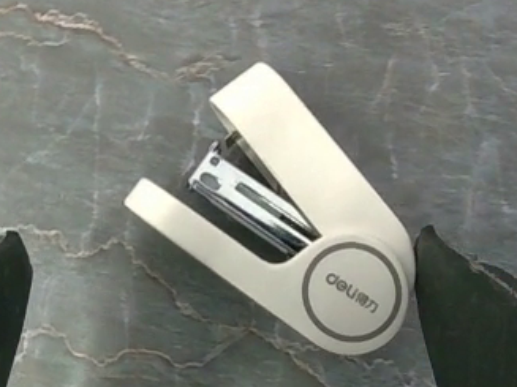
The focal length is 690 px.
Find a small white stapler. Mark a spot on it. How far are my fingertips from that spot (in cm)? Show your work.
Where the fingertips would meet: at (218, 248), depth ≈ 15.0 cm
Small white stapler: at (334, 291), depth ≈ 14.4 cm
Forward = object depth - fingertip depth = 14.4 - 15.0 = -0.6 cm
Right of the fingertips ≈ 2.4 cm
Down from the fingertips ≈ 0.9 cm
Straight-line distance = sqrt(forward^2 + right^2 + down^2) = sqrt((-0.6)^2 + 2.4^2 + 0.9^2) = 2.6 cm
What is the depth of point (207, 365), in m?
0.170
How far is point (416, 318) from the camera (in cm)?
16.9
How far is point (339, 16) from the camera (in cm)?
18.0
